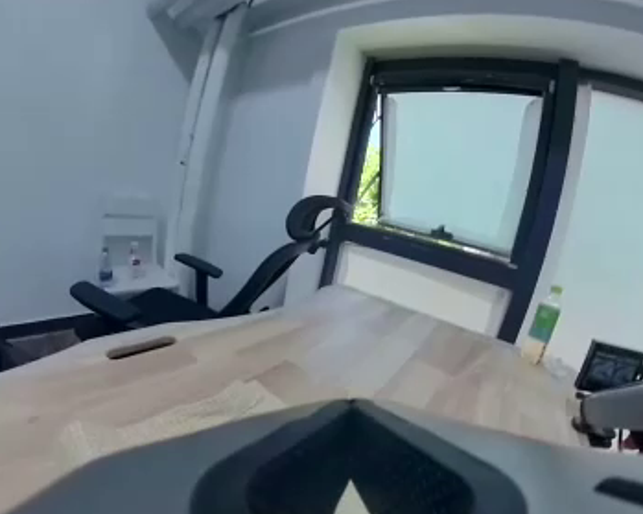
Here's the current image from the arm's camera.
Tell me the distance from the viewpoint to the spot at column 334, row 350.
0.51 m.
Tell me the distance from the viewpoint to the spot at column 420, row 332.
0.66 m.
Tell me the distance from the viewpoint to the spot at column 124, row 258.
1.53 m.
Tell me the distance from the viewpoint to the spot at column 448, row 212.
1.34 m.
